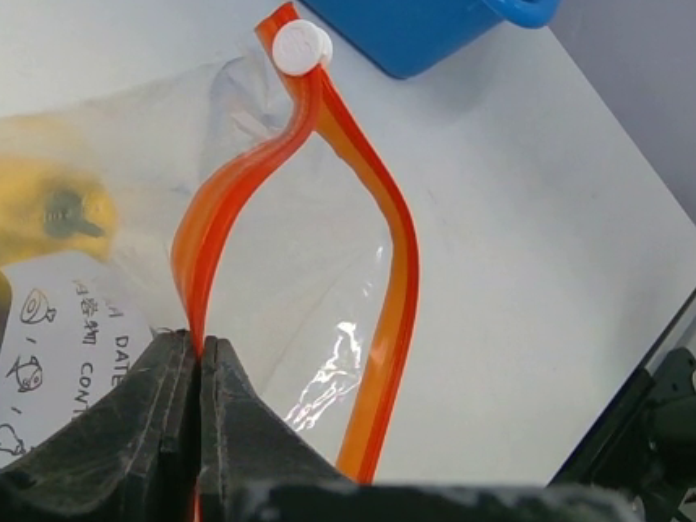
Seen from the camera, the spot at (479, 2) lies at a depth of 19.3in.
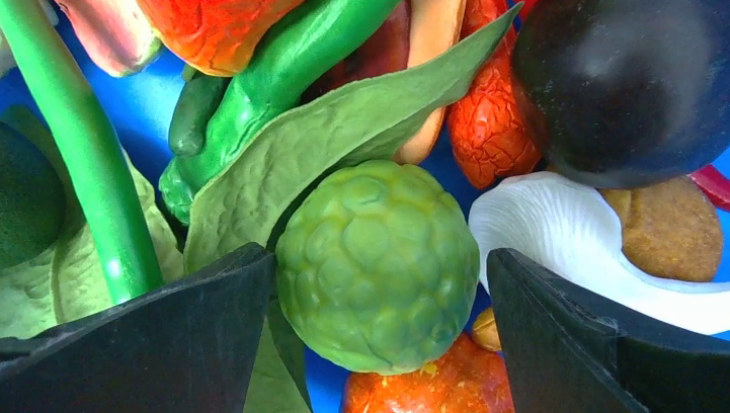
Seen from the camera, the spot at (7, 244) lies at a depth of 5.9in.
